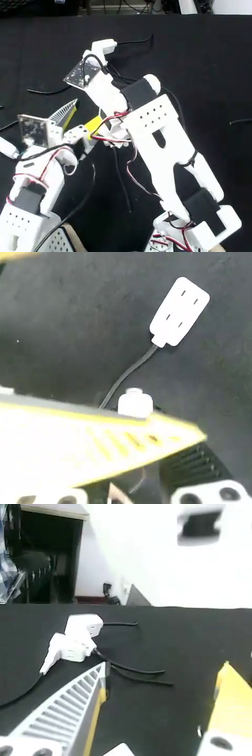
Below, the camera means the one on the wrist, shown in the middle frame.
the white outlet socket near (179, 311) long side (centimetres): 6.1
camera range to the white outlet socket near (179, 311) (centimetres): 21.9
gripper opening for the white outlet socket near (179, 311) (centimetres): 3.3
